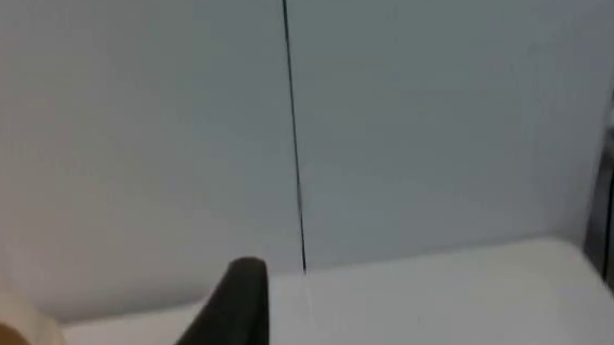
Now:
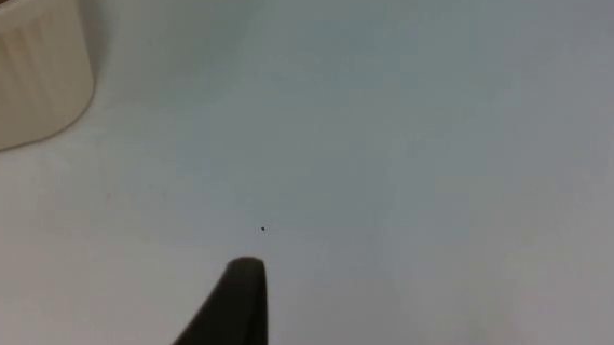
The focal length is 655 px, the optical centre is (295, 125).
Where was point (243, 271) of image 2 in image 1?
on the gripper
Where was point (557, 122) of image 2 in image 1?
out of view
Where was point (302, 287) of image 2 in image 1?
out of view
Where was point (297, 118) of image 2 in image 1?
out of view
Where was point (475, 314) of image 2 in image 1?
out of view
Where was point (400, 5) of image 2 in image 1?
out of view
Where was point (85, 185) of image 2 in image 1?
out of view
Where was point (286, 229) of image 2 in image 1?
out of view
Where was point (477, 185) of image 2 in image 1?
out of view
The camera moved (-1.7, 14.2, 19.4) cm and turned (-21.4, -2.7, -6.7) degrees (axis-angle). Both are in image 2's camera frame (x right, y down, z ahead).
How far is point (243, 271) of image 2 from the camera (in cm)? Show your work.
Match in image 1: it moves with the camera, so can't triangulate
Depth ≈ 10.8 cm
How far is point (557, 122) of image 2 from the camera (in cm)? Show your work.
Match in image 1: out of view, so can't triangulate
Depth ≈ 50.0 cm
